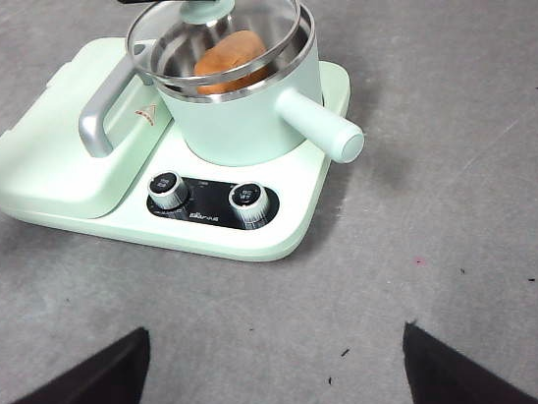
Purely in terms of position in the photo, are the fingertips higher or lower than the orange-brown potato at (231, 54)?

lower

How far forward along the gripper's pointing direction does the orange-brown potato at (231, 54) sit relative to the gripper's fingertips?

around 32.4 centimetres

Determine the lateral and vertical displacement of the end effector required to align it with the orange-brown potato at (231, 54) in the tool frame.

4.0 centimetres left / 7.8 centimetres up

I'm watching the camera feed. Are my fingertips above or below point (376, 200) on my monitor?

below

